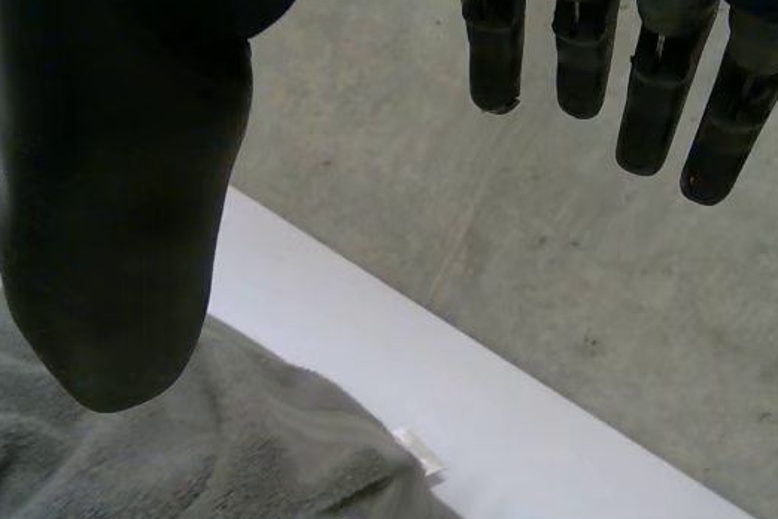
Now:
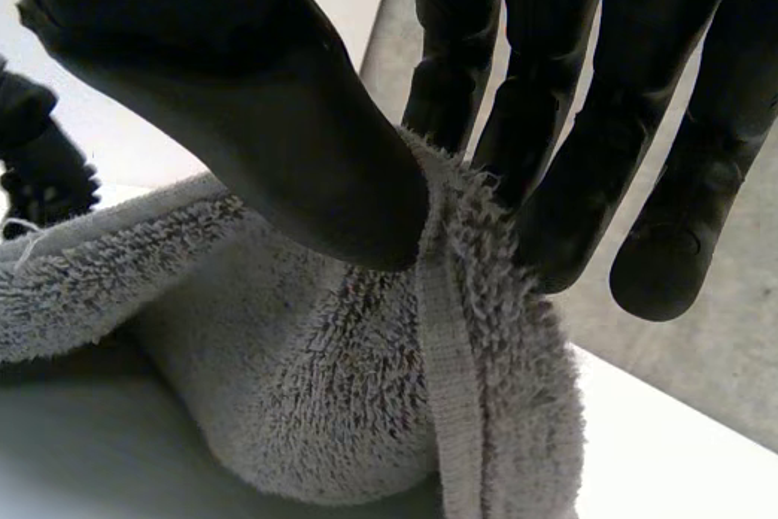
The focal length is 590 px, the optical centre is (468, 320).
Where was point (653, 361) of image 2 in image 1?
[445, 298]
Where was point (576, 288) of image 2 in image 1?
[379, 224]
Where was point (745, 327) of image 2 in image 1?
[523, 271]
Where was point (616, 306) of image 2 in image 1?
[414, 244]
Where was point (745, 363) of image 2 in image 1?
[521, 303]
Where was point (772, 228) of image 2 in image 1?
[549, 183]
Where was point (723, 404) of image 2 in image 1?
[501, 339]
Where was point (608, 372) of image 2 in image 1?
[403, 307]
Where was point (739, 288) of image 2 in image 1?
[520, 235]
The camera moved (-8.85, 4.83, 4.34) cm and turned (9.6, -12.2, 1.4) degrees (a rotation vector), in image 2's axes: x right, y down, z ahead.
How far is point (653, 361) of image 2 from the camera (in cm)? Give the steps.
In image 1: (445, 298)
Lens distortion: small
Without the rotation = (445, 298) rotated by (-9.6, 12.2, -1.4) degrees = (573, 397)
Shift in x = 573 - 653 = -80 px
Pixels from centre = 573 - 468 = 105 px
Depth = (focal length * move right - pixels from centre * move ahead) / shift = (590 * (-8.85) - 105 * 4.34) / (-80) = (-5221.5 - 455.7) / (-80) = -5677.2 / (-80) = 71.0 cm
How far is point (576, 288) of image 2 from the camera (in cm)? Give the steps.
In image 1: (379, 224)
Lens distortion: small
Without the rotation = (379, 224) rotated by (-9.6, 12.2, -1.4) degrees = (505, 325)
Shift in x = 505 - 576 = -71 px
Pixels from centre = 505 - 468 = 37 px
Depth = (focal length * move right - pixels from centre * move ahead) / shift = (590 * (-8.85) - 37 * 4.34) / (-71) = (-5221.5 - 160.58) / (-71) = -5382.08 / (-71) = 75.8 cm
